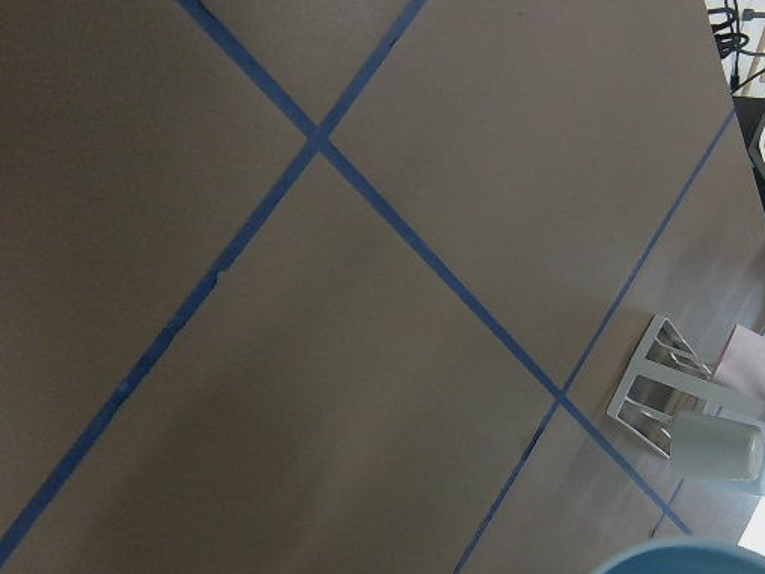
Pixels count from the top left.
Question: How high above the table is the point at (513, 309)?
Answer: 0.0cm

